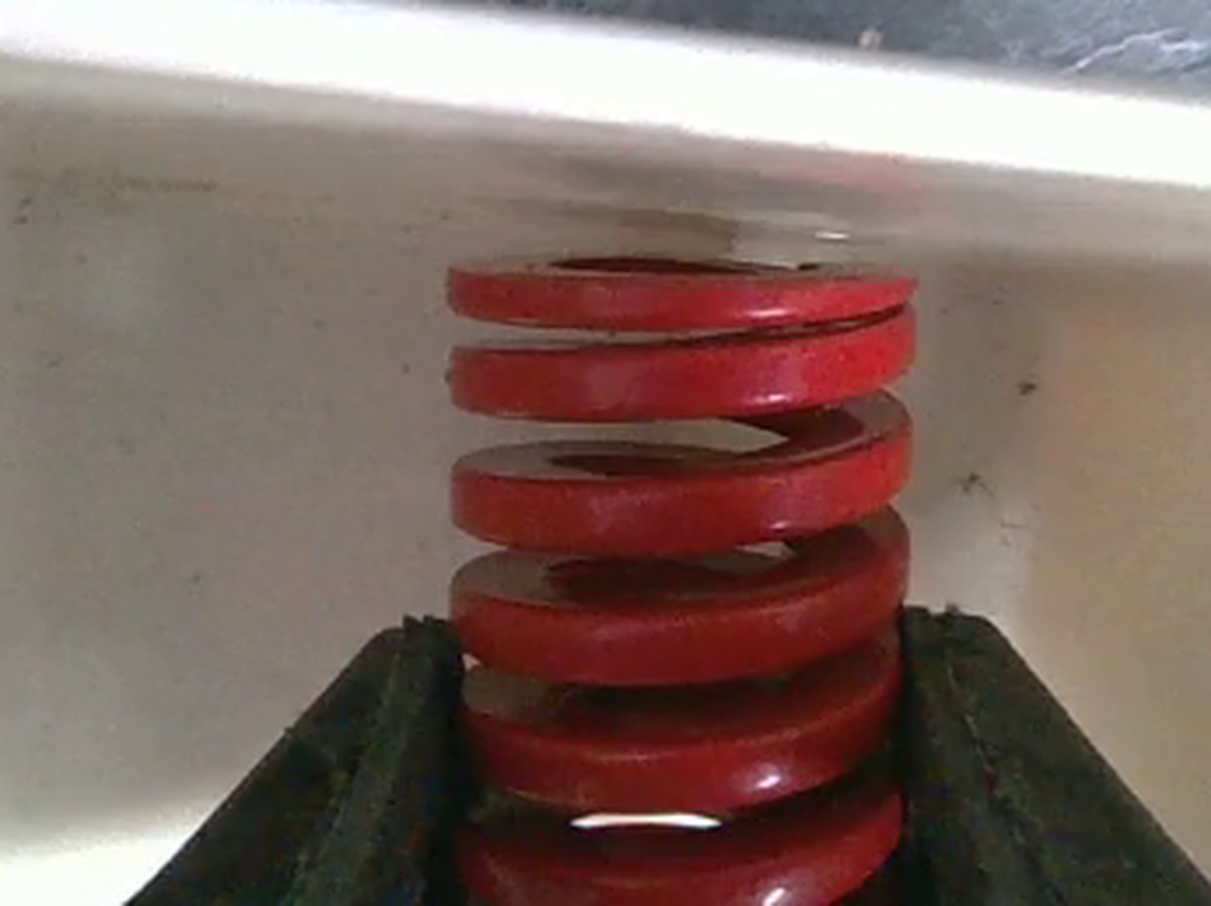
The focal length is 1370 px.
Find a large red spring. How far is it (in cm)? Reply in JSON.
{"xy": [680, 841], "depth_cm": 7.7}
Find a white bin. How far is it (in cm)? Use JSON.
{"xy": [12, 428], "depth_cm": 10.0}
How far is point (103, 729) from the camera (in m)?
0.102
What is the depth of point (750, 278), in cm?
8.2
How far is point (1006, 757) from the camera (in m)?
0.073
